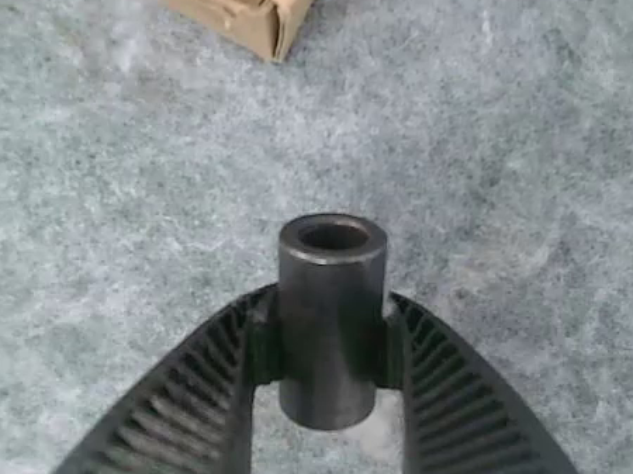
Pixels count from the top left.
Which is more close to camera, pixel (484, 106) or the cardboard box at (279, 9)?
That's the cardboard box at (279, 9).
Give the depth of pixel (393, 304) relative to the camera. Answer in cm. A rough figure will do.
13 cm or so.
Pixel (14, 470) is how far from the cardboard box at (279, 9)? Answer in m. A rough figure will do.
Looks like 0.12 m.
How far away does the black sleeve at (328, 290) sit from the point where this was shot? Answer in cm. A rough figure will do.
The black sleeve at (328, 290) sits about 11 cm away.
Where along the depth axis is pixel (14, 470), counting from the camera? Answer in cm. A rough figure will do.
About 15 cm from the camera.
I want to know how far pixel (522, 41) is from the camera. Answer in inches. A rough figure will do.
Approximately 6 in.
